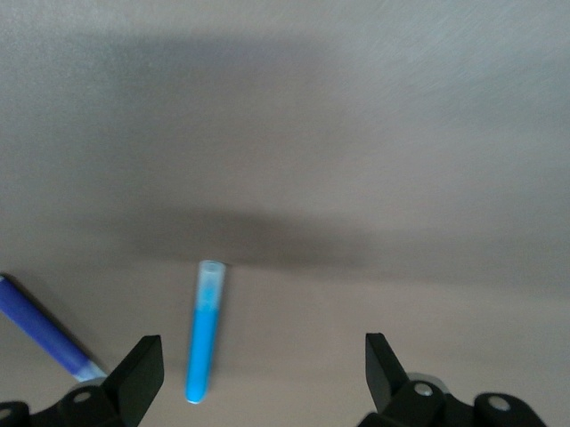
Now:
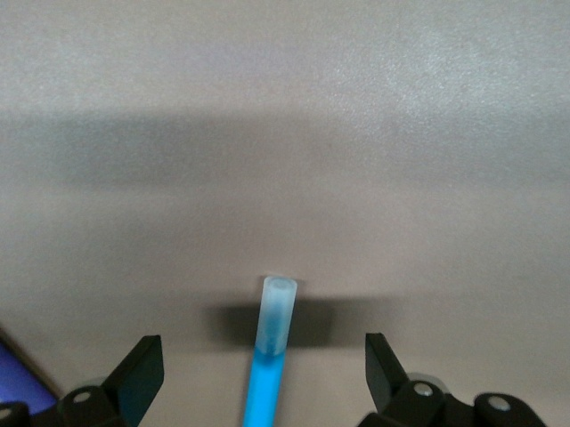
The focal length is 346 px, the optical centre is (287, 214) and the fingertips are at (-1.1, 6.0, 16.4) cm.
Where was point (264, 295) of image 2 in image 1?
[199, 273]
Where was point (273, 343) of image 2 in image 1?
[208, 305]
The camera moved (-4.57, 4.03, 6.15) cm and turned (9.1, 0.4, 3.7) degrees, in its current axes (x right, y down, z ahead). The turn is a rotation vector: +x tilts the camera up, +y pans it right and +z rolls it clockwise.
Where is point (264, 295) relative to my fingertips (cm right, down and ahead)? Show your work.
Match in image 1: (199, 273)
Lens distortion: small
Corrected for the turn = (199, 273) rotated by (-9.1, -0.4, -3.7) degrees = (199, 338)
Disparity in x = 199 - 264 = -65 px
Pixels from centre = 199 - 287 = -88 px
Depth = (focal length * move right - pixels from centre * move ahead) / disparity = (346 * (-4.57) - (-88) * 6.15) / (-65) = (-1581.22 - (-541.2)) / (-65) = -1040.02 / (-65) = 16.0 cm
Right of the camera = (x - centre x) * depth / focal length = (264 - 287) * 16.0 / 346 = -1.1 cm
Down from the camera = (y - centre y) * depth / focal length = (295 - 214) * 16.0 / 346 = 3.7 cm
Offset = (right, down, depth) - fingertips = (-1.1, 3.7, 16.0) - (-1.1, 6.0, 16.4) = (0.0, -2.3, -0.4) cm
If I closed now, would that point be between the fingertips? no
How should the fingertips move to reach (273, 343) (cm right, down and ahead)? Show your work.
Match in image 1: (208, 305)
Lens distortion: small
Corrected for the turn = (208, 305) rotated by (-9.1, -0.4, -3.7) degrees = (209, 372)
Disparity in x = 209 - 273 = -64 px
Pixels from centre = 209 - 287 = -78 px
Depth = (focal length * move right - pixels from centre * move ahead) / disparity = (346 * (-4.57) - (-78) * 6.15) / (-64) = (-1581.22 - (-479.7)) / (-64) = -1101.52 / (-64) = 17.2 cm
Right of the camera = (x - centre x) * depth / focal length = (273 - 287) * 17.2 / 346 = -0.7 cm
Down from the camera = (y - centre y) * depth / focal length = (343 - 214) * 17.2 / 346 = 6.4 cm
Offset = (right, down, depth) - fingertips = (-0.7, 6.4, 17.2) - (-1.1, 6.0, 16.4) = (0.4, 0.4, 0.8) cm
If I closed now, would that point be between the fingertips? maybe
